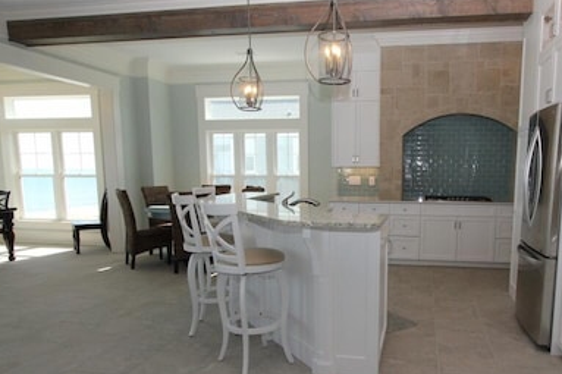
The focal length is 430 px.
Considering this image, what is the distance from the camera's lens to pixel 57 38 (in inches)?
207

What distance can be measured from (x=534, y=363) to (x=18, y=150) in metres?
8.25

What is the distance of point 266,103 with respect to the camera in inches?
284

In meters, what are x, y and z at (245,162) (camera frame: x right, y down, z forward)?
(-0.53, -0.38, 7.33)

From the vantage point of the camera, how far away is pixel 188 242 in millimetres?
3262

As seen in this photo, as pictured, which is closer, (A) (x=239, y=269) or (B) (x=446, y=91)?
(A) (x=239, y=269)

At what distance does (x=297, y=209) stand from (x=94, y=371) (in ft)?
5.56

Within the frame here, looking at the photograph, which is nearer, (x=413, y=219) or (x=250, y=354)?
(x=250, y=354)

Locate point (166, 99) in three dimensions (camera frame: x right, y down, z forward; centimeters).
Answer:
(-179, -139, 761)

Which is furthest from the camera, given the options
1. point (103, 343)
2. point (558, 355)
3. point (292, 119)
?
point (292, 119)

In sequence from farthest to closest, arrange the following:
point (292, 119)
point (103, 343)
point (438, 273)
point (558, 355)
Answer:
point (292, 119), point (438, 273), point (103, 343), point (558, 355)

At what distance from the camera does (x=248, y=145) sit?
24.0ft

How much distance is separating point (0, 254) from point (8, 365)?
4.59 meters

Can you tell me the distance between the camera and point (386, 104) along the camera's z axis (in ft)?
18.4

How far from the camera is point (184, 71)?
297 inches

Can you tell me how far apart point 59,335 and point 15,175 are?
212 inches

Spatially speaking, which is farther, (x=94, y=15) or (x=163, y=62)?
(x=163, y=62)

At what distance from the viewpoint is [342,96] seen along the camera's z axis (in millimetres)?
5740

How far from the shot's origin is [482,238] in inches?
193

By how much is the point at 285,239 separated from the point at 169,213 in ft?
9.86

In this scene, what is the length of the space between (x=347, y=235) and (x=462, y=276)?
2914 mm

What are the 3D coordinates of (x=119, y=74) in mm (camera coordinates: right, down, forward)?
(-2273, -1598, 6943)

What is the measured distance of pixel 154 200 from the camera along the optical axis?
660 centimetres
